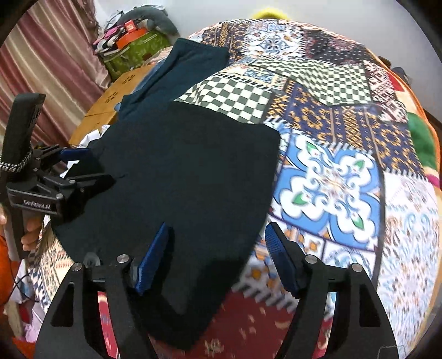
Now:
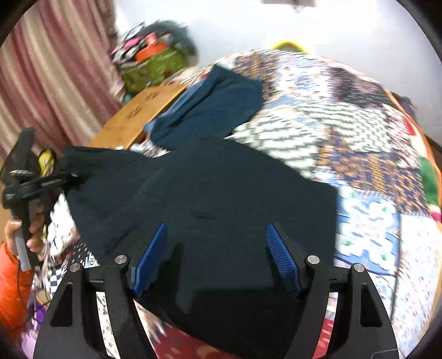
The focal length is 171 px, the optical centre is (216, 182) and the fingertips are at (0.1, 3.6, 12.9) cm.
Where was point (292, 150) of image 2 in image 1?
[237, 102]
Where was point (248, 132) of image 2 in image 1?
[194, 93]
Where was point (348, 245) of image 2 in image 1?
[302, 205]
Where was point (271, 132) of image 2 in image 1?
[215, 88]
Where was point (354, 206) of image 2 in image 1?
[313, 158]
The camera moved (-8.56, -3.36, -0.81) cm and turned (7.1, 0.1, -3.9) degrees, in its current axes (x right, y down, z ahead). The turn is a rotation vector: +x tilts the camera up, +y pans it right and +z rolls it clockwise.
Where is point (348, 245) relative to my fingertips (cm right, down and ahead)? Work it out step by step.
In image 1: (302, 205)
Lens distortion: too large to triangulate
Depth ≈ 15.5 cm
Right of the camera ≈ 16.4 cm
Down from the camera ≈ 7.8 cm
From the fingertips = (right, down, depth) - fingertips = (16.4, 7.8, 15.5) - (0.1, 3.6, 12.9) = (16.3, 4.2, 2.6) cm
Between the fingers? no
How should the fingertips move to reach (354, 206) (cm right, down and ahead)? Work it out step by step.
In image 1: (313, 158)
Lens distortion: too large to triangulate
Depth ≈ 18.7 cm
Right of the camera ≈ 20.1 cm
Down from the camera ≈ 3.5 cm
From the fingertips = (right, down, depth) - fingertips = (20.1, 3.5, 18.7) - (0.1, 3.6, 12.9) = (20.0, -0.1, 5.8) cm
Between the fingers? no
